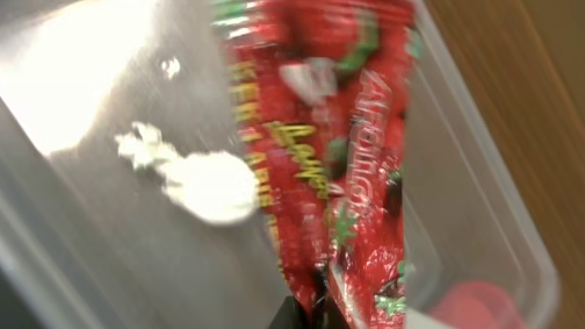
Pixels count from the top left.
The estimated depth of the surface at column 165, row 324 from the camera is 21.2 cm.
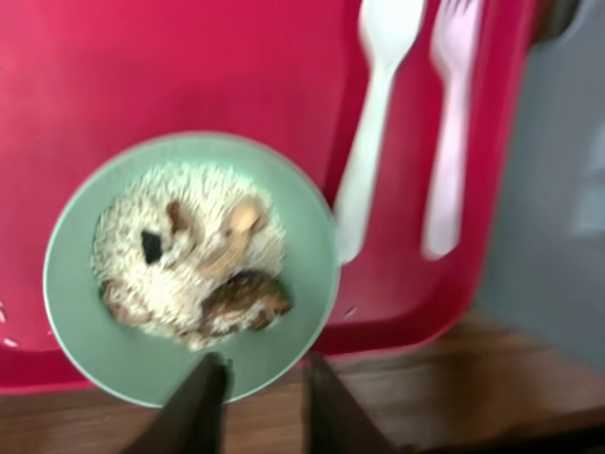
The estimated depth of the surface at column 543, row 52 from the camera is 23.4 cm.
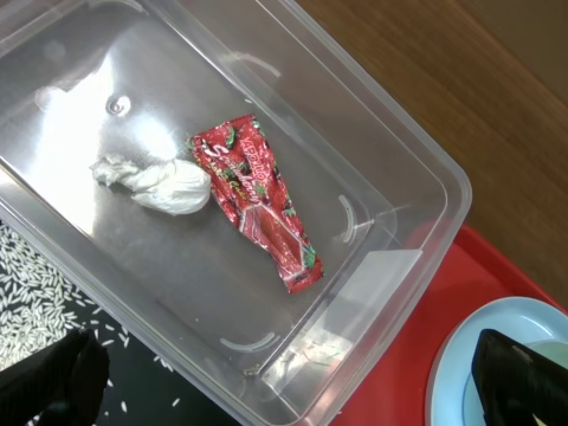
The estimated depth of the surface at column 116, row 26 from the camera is 29.9 cm.
